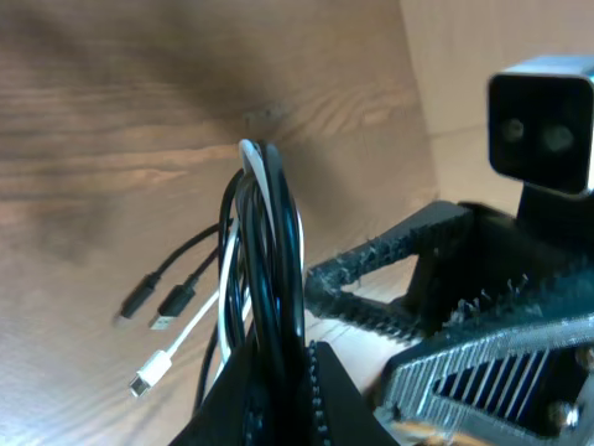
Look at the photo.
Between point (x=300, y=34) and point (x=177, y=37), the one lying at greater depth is point (x=300, y=34).
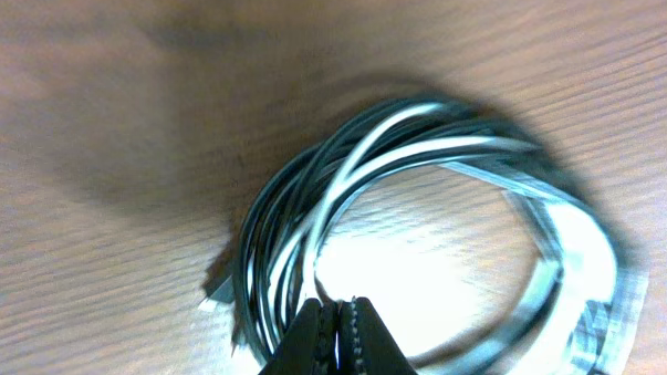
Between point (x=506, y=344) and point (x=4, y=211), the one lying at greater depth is point (x=506, y=344).
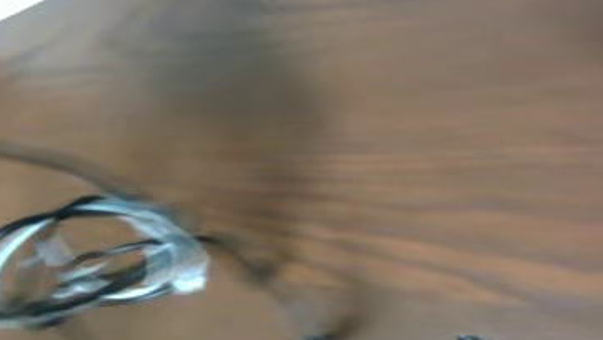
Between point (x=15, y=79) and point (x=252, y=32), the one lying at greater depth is point (x=15, y=79).
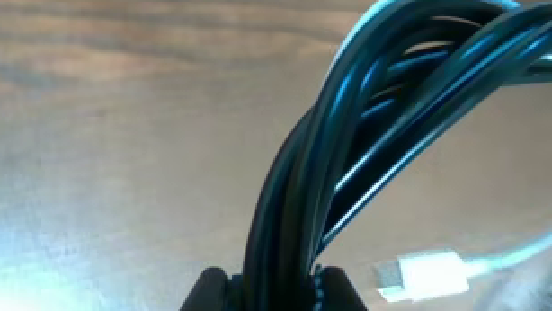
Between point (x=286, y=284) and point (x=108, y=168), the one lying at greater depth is point (x=108, y=168).
